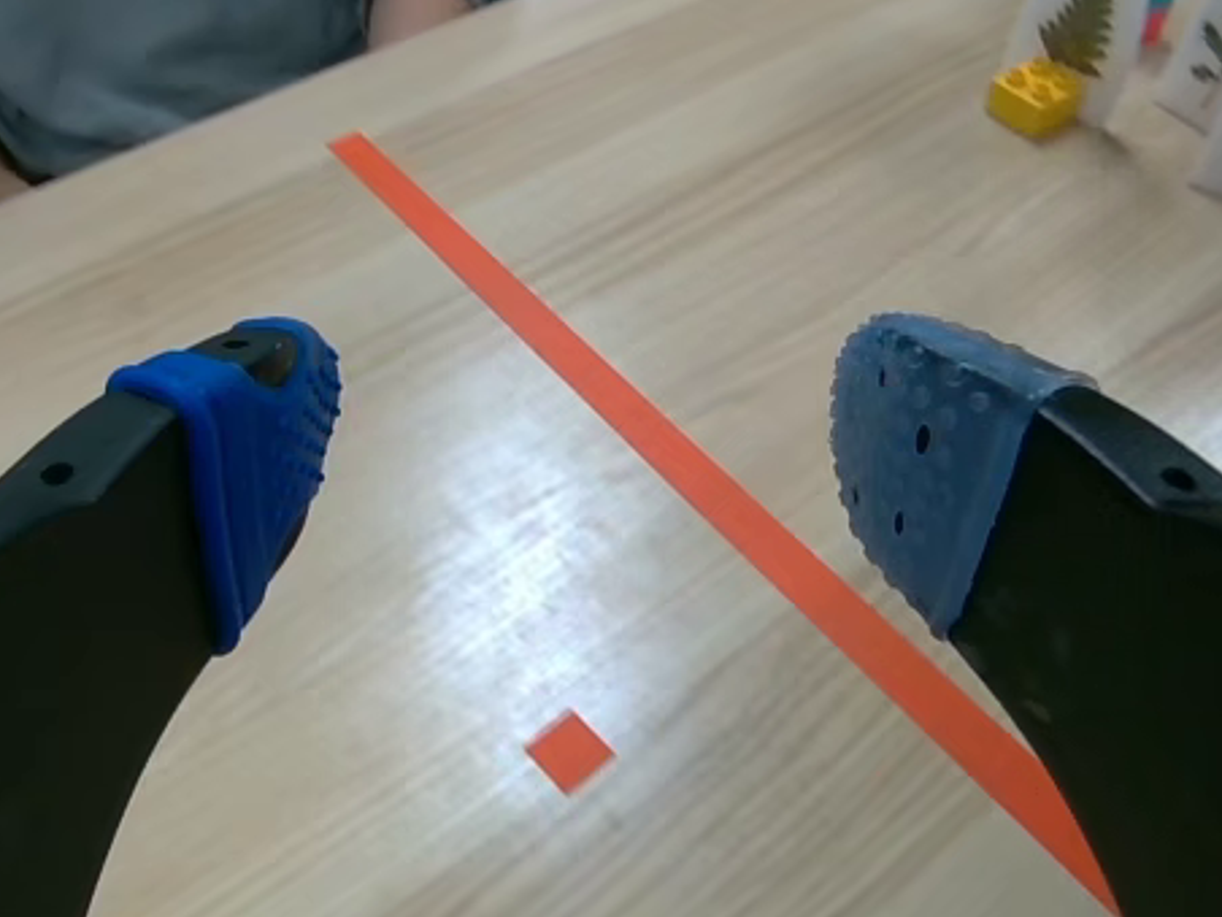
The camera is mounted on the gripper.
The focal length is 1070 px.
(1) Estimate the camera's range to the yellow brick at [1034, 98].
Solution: The camera is 52.7 cm from the yellow brick at [1034, 98].
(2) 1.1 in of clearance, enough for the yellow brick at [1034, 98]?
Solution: No
